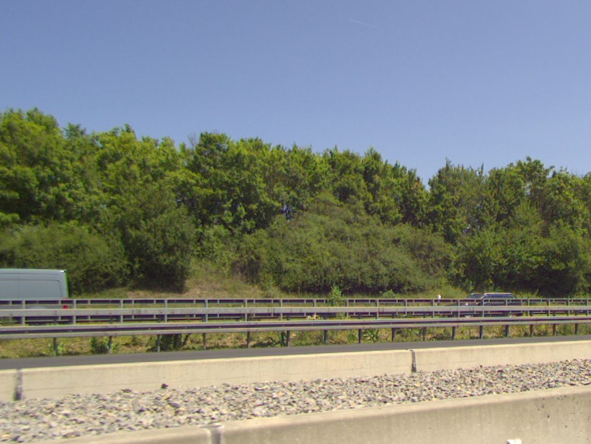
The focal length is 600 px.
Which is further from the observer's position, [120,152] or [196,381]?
[120,152]

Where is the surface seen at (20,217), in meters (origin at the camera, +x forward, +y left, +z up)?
(38.59, 16.14, 0.14)

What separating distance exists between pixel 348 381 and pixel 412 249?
4421cm

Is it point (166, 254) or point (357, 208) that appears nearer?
point (166, 254)

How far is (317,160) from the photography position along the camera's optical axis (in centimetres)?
5185

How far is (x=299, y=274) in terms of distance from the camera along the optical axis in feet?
138

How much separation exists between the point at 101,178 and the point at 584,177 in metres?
47.3

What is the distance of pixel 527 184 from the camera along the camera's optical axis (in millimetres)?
56194

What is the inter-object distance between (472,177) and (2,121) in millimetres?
39027

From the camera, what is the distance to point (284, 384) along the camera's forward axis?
4884 millimetres

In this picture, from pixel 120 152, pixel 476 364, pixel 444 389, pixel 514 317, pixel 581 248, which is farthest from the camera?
pixel 581 248

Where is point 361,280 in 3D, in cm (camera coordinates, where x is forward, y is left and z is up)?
(4413, -495, -415)

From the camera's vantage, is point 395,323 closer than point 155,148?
Yes

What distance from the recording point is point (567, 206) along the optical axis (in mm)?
56037

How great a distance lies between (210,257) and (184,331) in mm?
22695

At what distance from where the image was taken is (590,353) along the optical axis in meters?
6.94

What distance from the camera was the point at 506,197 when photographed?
172 ft

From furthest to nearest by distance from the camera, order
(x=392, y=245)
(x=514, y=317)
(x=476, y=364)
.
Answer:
(x=392, y=245) → (x=514, y=317) → (x=476, y=364)

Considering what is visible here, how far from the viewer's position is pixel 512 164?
191 feet

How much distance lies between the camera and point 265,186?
47583 millimetres

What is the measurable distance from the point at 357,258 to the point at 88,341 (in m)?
29.0

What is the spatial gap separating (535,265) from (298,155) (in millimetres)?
22847

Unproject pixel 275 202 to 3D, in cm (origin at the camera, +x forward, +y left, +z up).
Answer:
(4486, 133, 131)
